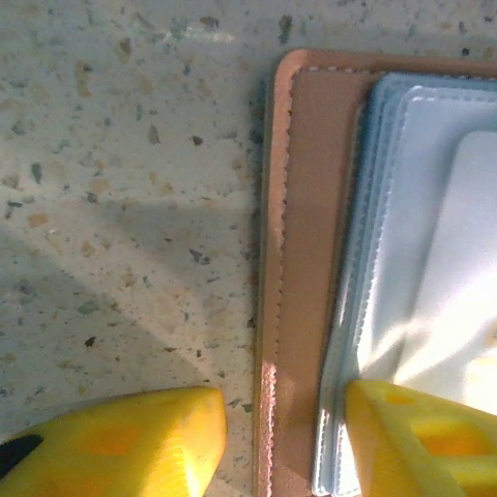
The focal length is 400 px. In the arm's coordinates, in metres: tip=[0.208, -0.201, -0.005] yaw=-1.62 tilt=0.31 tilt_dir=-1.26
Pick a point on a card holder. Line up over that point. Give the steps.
Card holder: at (420, 119)
Going straight down, the gripper lands at: (279, 396)
Error right in the image ≈ 0.019 m
Error up in the image ≈ 0.062 m
Image right, in the arm's axes = (cos(yaw), sin(yaw)) = (cos(-1.62), sin(-1.62)) = (-0.049, -0.999)
Image up, in the arm's axes = (-sin(yaw), cos(yaw)) = (0.999, -0.049)
Move = error right * image right + error up * image up = 0.019 * (-0.049, -0.999) + 0.062 * (0.999, -0.049) = (0.061, -0.022) m
New position = tip + move = (0.208, -0.201) + (0.061, -0.022) = (0.269, -0.223) m
Length of the move = sqrt(0.061^2 + (-0.022)^2) = 0.065 m
Lined up to begin with (within 0.02 m)? 0.065 >= 0.02, so no
